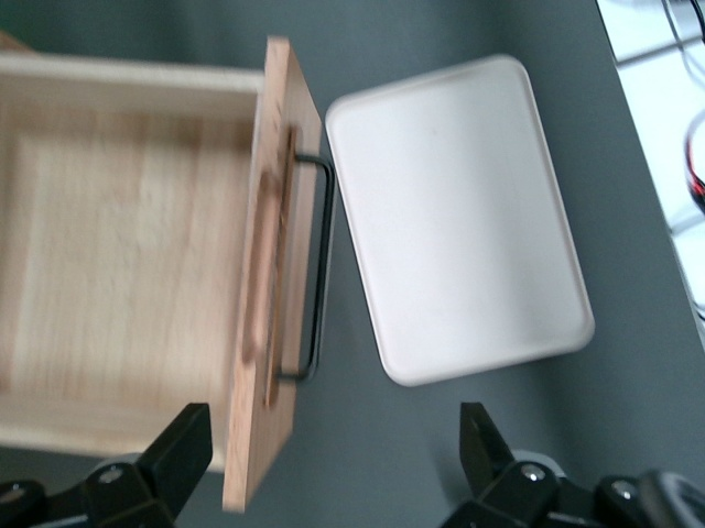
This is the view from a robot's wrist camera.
Prompt: closer one? the surface at (132,210) / the surface at (378,436)
Response: The surface at (132,210).

Prompt: If I'm looking through this camera, how far away is the surface at (141,395) (centimeters)? No need to be exact.
Response: 38 centimetres.

Prompt: Distance of the drawer seen at (121,253) from the lens (centimeters)? No need to be exact.
Response: 40 centimetres.

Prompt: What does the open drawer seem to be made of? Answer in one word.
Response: Wood

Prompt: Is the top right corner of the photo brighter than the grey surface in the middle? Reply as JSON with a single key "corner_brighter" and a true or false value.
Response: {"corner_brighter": true}

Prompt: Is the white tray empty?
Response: Yes, it's empty.

Prompt: In this image, which is closer: the surface at (618,497) or the surface at (83,264)?
Response: The surface at (618,497).

